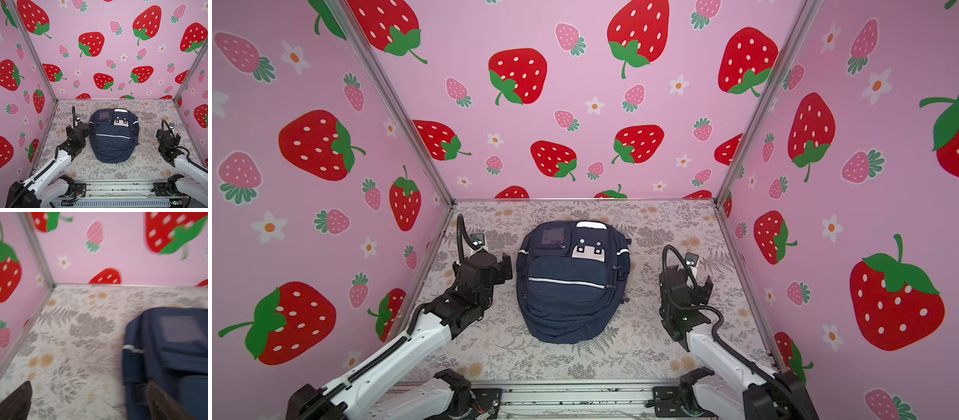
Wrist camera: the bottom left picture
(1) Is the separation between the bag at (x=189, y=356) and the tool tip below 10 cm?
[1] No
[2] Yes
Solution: [1] No
